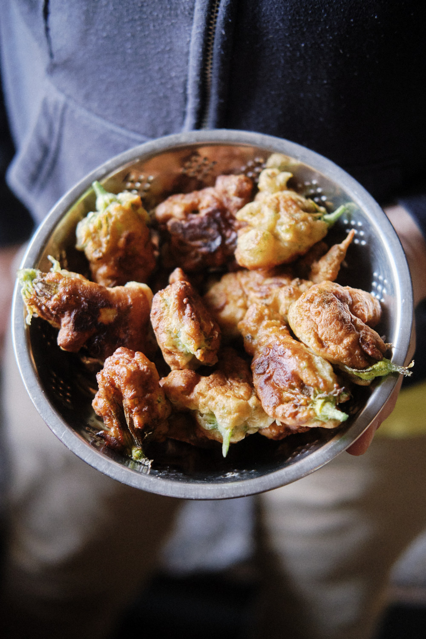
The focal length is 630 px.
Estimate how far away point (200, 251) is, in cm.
41.2
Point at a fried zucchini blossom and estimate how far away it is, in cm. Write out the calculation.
Pixel: (89, 311)
Edges: (19, 282), (154, 339)
Apparent span = √((154 − 19)² + (339 − 282)²) = 147 px
True span ≈ 8.8 cm
Depth = focal length × true span / apparent span = 630 × 8.8 / 147 = 37.7 cm
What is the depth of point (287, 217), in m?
0.39
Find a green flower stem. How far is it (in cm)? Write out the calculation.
Pixel: (379, 370)
Edges: (343, 370), (413, 365)
Apparent span = √((413 − 343)² + (370 − 365)²) = 70 px
True span ≈ 3.8 cm
Depth = focal length × true span / apparent span = 630 × 3.8 / 70 = 34.2 cm
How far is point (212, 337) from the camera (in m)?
0.37
